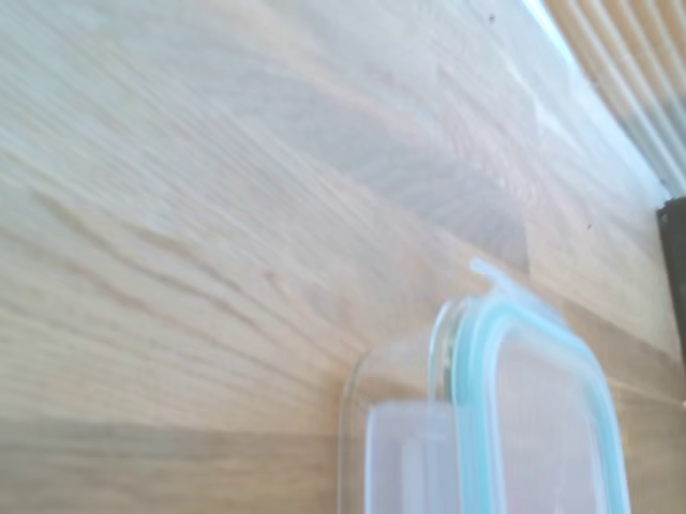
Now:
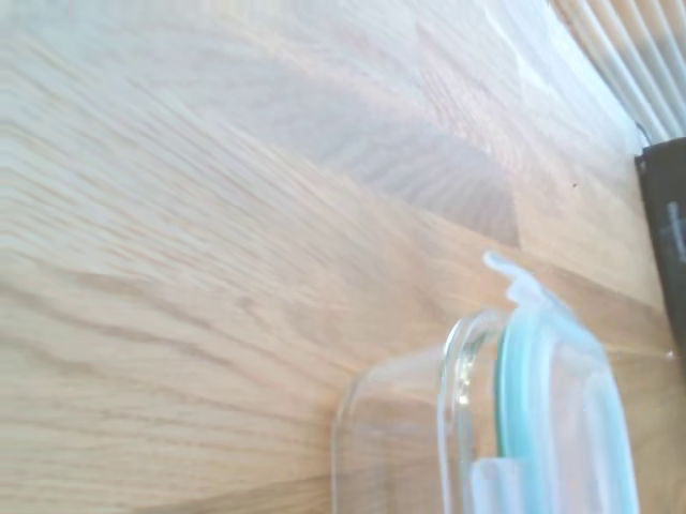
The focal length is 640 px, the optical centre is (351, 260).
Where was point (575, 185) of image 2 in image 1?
[589, 227]
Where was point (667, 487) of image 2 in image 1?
out of view
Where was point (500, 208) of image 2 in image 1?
[511, 235]
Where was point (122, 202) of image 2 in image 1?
[176, 180]
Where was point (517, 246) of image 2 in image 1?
[527, 273]
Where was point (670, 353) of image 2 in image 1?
[684, 403]
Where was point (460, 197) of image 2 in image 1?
[472, 220]
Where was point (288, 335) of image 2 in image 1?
[306, 311]
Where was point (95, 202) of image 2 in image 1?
[156, 177]
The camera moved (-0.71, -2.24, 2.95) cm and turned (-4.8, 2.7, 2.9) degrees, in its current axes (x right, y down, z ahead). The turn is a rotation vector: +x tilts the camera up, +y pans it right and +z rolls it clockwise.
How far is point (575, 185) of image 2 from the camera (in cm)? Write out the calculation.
In image 1: (589, 227)
Lens distortion: small
Corrected for the turn = (589, 227) rotated by (4.8, -2.7, -2.9) degrees = (554, 163)
Disparity in y = 163 - 185 = -22 px
Pixels from centre = 163 - 260 = -97 px
Depth = (focal length * move down - pixels from centre * move ahead) / disparity = (640 * (-2.24) - (-97) * 2.95) / (-22) = (-1433.6 - (-286.15)) / (-22) = -1147.45 / (-22) = 52.2 cm
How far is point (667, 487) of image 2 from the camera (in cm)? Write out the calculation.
In image 1: out of view, so can't triangulate
Depth: about 53.0 cm
